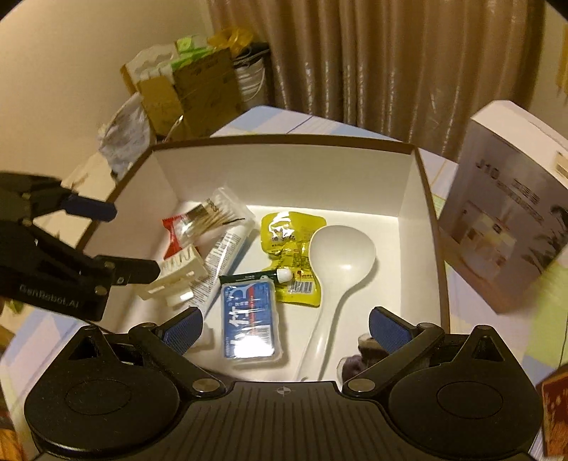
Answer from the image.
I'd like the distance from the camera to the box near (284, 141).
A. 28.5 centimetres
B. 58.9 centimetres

A

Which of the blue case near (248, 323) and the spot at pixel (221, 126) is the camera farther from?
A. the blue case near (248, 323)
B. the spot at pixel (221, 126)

B

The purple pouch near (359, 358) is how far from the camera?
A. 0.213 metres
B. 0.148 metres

A

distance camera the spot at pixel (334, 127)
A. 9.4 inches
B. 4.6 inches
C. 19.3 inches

C

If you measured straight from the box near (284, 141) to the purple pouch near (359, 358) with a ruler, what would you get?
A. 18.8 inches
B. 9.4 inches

B

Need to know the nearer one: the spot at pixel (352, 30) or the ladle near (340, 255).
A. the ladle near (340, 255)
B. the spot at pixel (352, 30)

A

